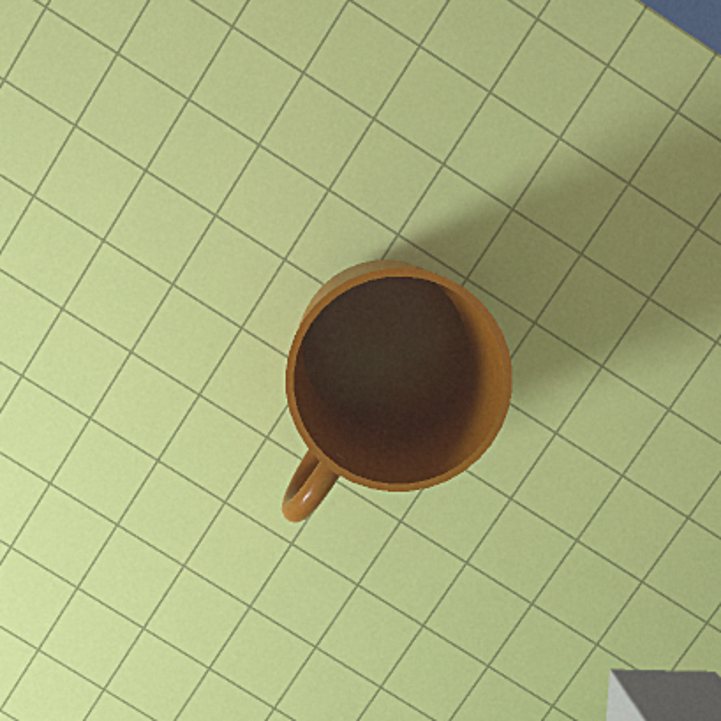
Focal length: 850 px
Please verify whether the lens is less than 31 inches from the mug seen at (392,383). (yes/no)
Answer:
Yes
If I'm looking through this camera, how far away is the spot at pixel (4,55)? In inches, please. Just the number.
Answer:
15.0
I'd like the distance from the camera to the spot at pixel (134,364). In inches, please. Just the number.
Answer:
15.9
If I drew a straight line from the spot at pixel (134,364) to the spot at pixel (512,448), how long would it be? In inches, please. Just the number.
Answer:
7.3
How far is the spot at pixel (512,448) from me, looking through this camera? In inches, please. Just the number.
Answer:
16.3
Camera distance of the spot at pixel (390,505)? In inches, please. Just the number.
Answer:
16.4
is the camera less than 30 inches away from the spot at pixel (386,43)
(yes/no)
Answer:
Yes
